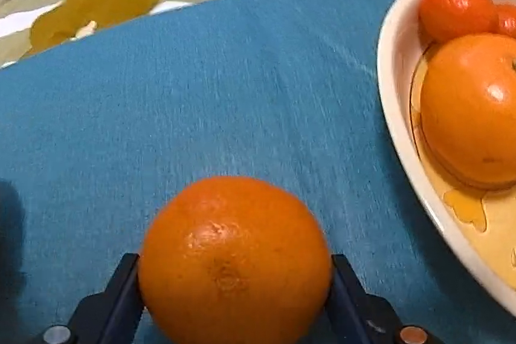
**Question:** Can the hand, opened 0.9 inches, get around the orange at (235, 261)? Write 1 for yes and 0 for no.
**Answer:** 0

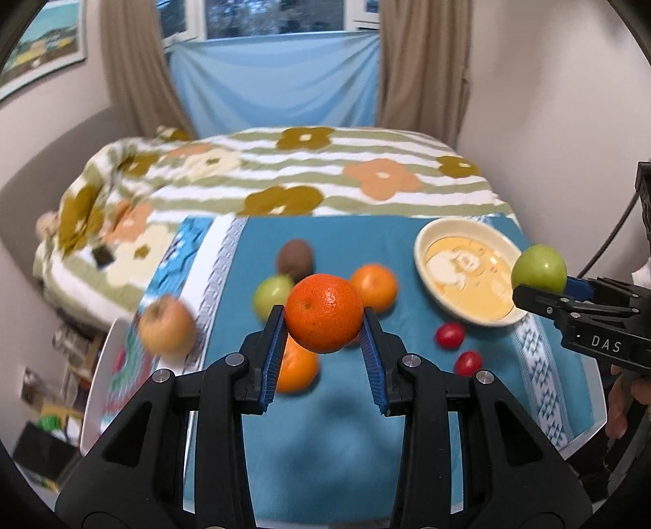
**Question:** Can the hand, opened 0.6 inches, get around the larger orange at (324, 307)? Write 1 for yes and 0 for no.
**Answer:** 0

